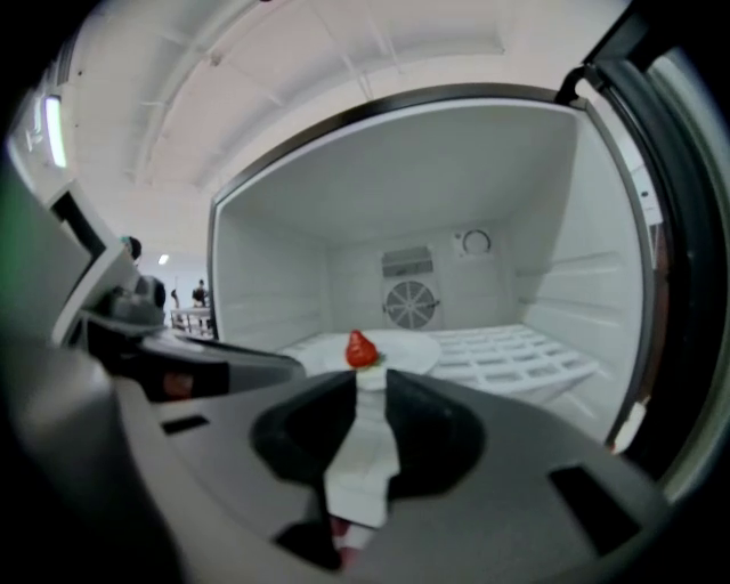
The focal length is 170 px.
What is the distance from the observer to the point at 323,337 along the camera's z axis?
0.295 metres

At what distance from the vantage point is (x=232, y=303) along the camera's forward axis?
169 mm

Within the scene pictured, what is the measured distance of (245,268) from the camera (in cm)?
18.9

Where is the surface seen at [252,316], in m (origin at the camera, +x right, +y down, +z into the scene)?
(-0.145, 0.037, 0.193)

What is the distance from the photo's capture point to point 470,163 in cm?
12.2

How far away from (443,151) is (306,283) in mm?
270

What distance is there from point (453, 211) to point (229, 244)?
29.4 centimetres

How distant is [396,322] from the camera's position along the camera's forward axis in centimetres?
29.0

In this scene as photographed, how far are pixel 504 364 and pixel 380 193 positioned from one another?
8.43 inches

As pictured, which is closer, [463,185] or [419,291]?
[463,185]

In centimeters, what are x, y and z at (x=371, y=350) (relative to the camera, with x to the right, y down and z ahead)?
(0.4, 5.9, 15.5)

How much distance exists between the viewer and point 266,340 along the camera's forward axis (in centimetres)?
20.7

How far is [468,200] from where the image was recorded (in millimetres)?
184

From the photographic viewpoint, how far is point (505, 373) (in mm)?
112

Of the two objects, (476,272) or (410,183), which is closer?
(410,183)

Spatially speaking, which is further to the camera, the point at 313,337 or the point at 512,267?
the point at 313,337

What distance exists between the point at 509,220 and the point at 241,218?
37.2cm
